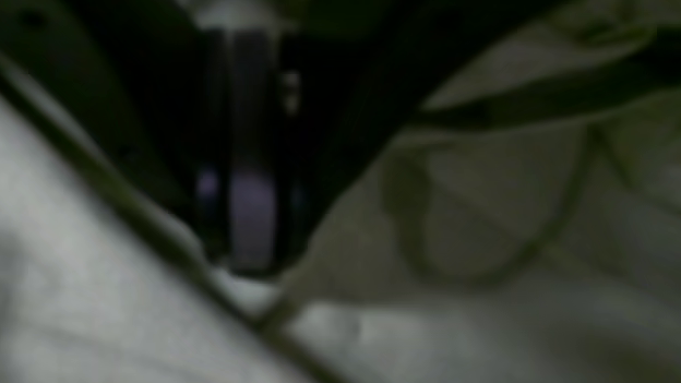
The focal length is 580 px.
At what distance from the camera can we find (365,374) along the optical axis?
13.7 cm

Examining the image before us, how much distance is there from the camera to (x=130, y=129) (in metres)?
0.074

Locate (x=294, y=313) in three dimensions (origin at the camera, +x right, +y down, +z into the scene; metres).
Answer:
(-0.011, 0.029, 0.138)

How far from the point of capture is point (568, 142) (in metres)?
0.179

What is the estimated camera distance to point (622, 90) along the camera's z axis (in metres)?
0.188

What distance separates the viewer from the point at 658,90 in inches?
7.56

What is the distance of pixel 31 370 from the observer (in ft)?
0.371

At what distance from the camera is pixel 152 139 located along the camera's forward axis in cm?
7.7

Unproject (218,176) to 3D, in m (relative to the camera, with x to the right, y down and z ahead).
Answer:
(-0.019, -0.002, 0.092)

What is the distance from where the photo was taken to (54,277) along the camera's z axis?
0.119 meters

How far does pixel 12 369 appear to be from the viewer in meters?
0.112
